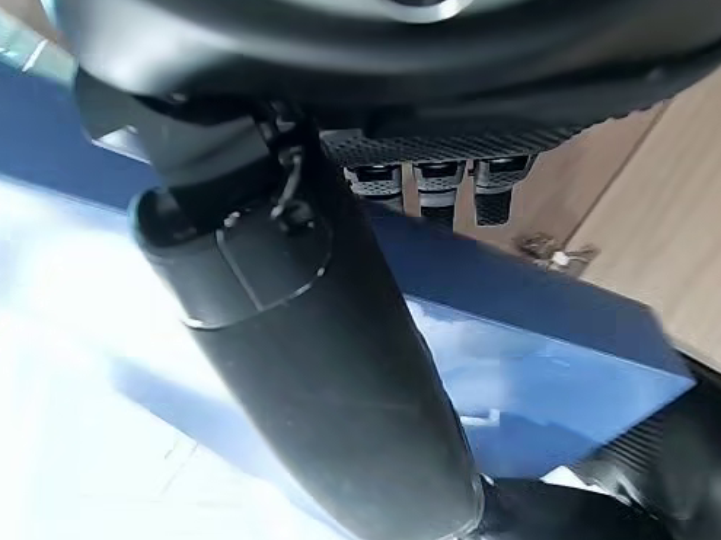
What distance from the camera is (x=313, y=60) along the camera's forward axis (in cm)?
4.7

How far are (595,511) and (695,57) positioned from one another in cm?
19.1

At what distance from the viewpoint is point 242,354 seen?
6.3 cm

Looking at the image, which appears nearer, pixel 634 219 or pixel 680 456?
pixel 680 456

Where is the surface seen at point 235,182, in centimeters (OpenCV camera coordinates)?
(-1.6, -1.1, 5.7)

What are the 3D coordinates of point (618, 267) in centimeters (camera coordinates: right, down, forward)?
(30.3, -0.4, 50.1)

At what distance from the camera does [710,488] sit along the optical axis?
0.498ft

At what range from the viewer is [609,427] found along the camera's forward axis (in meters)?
0.172

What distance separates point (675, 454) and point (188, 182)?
0.635 ft

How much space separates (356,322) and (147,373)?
14.3cm

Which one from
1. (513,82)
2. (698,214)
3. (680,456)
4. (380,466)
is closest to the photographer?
(513,82)

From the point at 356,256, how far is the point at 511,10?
0.035 m

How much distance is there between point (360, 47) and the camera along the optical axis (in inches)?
1.78

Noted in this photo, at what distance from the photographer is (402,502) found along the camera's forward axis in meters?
0.077

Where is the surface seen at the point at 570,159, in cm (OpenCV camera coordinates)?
(28.5, -15.1, 58.7)

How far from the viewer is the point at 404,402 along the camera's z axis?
0.069 m

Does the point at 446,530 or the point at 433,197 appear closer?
the point at 446,530

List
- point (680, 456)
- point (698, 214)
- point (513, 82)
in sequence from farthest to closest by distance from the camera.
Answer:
point (698, 214) > point (680, 456) > point (513, 82)

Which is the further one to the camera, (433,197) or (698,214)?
(698,214)

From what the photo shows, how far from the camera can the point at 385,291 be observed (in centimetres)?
6.7

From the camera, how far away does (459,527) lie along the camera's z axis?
0.085 meters

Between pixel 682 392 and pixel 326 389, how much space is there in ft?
0.520
